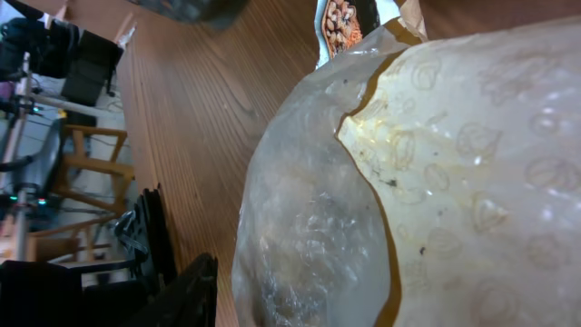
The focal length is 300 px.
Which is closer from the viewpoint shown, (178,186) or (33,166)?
(178,186)

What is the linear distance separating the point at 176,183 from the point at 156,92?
0.631 feet

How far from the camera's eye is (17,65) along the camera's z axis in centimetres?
228.0

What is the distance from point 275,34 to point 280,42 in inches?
0.56

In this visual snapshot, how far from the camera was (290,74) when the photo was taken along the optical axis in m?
0.283

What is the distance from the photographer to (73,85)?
297.3 cm

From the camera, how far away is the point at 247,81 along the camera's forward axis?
0.328 metres

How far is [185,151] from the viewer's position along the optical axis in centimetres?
39.4

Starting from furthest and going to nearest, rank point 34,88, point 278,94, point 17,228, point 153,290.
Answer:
point 34,88, point 17,228, point 153,290, point 278,94

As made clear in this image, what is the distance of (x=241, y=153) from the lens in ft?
1.022

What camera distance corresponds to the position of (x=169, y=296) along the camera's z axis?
2.54 inches

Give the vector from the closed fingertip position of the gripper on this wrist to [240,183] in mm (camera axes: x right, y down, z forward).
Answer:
(-49, -13, 210)

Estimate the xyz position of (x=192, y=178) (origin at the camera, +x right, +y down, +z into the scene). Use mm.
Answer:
(-121, 20, 371)

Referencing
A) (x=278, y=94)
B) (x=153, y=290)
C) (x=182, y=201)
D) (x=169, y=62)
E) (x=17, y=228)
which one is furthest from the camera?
(x=17, y=228)

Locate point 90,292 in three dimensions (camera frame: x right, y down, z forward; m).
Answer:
(-0.175, 0.115, 0.259)

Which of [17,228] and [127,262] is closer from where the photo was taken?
[127,262]

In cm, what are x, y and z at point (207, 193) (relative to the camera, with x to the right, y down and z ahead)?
(-9.3, 3.7, 34.1)

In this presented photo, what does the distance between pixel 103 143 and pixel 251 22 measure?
7.982ft

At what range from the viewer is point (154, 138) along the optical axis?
466mm

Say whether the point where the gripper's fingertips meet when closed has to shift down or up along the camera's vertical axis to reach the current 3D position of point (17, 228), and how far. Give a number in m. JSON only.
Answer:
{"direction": "down", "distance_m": 0.269}

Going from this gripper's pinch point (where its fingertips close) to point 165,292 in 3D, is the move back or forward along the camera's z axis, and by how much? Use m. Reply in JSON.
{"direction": "back", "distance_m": 0.029}

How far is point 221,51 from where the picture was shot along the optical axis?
1.232 feet

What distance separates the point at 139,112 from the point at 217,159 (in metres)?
0.284

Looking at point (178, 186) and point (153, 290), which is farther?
point (178, 186)

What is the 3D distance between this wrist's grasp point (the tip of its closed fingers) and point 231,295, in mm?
219

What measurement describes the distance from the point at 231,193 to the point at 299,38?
170 millimetres

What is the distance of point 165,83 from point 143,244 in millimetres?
258
